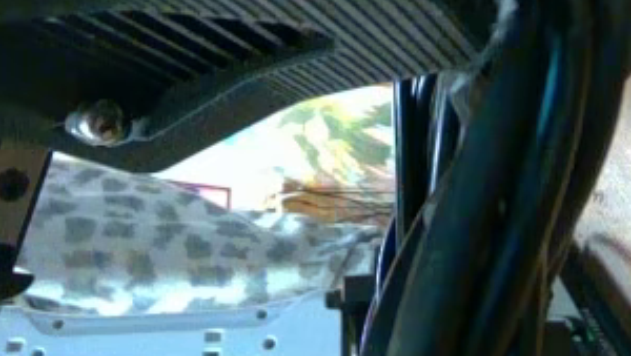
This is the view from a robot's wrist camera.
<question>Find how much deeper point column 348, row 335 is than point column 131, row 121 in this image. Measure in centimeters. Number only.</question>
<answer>25.5</answer>
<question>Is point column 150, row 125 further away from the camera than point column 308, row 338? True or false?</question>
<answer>false</answer>
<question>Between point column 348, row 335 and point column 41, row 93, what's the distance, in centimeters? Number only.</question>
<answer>28.4</answer>
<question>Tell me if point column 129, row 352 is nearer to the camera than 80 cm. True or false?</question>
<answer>true</answer>
